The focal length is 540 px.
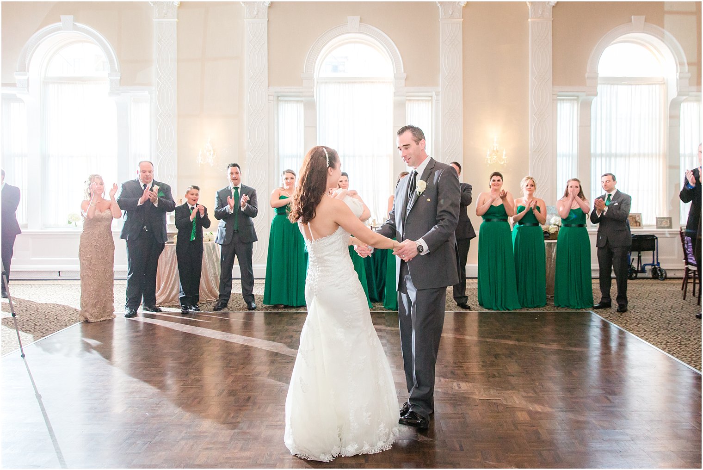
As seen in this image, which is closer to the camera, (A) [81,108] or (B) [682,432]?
(B) [682,432]

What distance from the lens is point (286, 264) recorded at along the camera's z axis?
6.77 meters

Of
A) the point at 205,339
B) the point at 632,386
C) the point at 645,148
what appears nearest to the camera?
the point at 632,386

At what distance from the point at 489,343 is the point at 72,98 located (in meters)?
9.49

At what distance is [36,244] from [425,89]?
7841mm

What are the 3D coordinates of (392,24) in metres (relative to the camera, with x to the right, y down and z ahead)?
(0.75, -3.85, 9.94)

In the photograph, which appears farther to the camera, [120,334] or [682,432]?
[120,334]

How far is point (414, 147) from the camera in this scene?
3.11 meters

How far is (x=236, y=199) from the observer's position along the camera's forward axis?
6805 mm

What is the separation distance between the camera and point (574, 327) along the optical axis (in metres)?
5.68

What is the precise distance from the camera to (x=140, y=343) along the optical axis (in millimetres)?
5090

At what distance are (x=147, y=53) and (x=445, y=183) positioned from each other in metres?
8.67

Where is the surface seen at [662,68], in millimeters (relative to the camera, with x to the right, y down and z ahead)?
(5939, -3170, 10336)

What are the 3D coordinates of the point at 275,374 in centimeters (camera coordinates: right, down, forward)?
(-57, 105, 410)

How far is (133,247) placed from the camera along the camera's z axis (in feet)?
21.2

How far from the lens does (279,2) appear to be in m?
9.86

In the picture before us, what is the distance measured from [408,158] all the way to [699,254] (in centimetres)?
552

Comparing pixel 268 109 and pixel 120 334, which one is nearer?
pixel 120 334

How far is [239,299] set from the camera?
24.9ft

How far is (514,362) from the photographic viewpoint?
14.3 feet

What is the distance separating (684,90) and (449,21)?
461cm

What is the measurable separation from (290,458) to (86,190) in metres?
4.67

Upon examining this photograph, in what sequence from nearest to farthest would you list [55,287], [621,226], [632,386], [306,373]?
1. [306,373]
2. [632,386]
3. [621,226]
4. [55,287]
